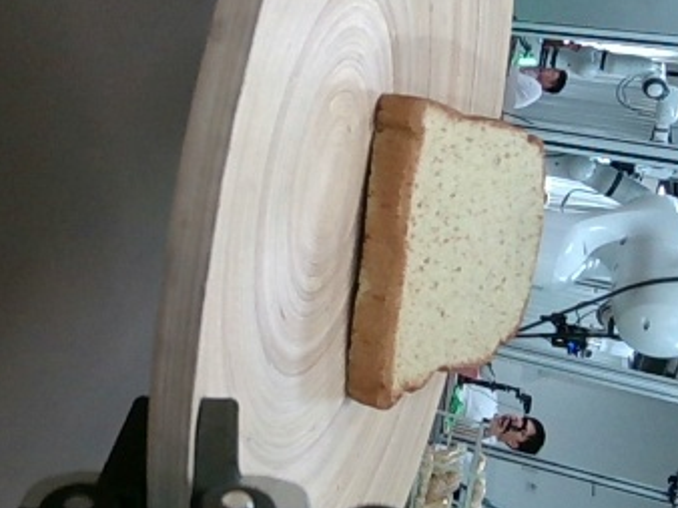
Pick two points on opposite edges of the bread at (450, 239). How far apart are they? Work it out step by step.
True span ~ 9.8 cm
Edges: (436, 370), (465, 115)
Apparent span = sqrt((465 - 436)**2 + (370 - 115)**2) = 257 px
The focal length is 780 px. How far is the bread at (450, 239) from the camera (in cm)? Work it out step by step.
Depth = focal length * true span / apparent span = 780 * 9.8 / 257 = 29.7 cm
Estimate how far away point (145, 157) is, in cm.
36.4
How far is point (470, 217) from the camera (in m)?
0.30
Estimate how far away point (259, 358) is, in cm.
21.8
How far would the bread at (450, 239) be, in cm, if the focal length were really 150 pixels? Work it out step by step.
Depth = focal length * true span / apparent span = 150 * 9.8 / 257 = 5.7 cm
